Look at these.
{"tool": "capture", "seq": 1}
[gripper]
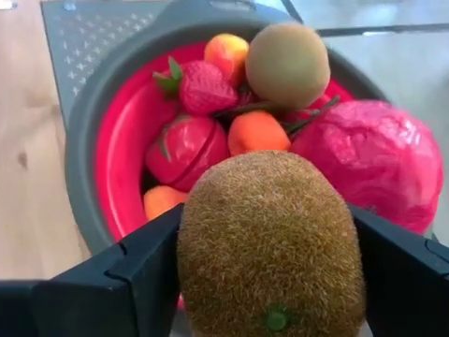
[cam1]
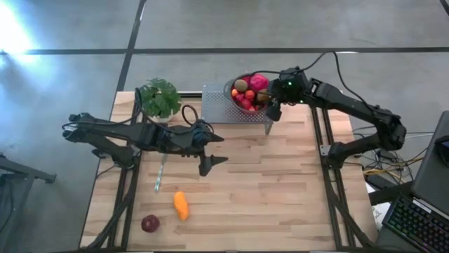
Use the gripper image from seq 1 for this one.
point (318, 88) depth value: 0.175 m
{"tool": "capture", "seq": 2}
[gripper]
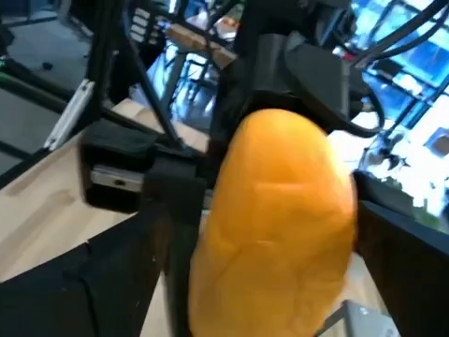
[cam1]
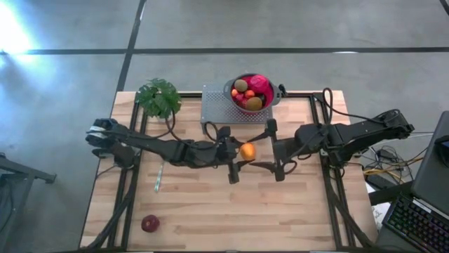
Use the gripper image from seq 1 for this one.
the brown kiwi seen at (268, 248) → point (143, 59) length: 0.149 m
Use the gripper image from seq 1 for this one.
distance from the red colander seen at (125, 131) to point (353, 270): 0.144 m
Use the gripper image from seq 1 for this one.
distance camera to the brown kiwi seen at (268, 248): 0.072 m
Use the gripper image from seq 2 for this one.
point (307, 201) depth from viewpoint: 0.089 m
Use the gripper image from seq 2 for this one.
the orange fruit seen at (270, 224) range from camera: 0.089 m
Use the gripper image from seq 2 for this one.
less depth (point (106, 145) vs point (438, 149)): Point (106, 145)
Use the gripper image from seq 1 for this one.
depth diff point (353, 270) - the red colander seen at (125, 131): -0.104 m
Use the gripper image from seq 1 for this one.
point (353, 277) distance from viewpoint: 0.073 m
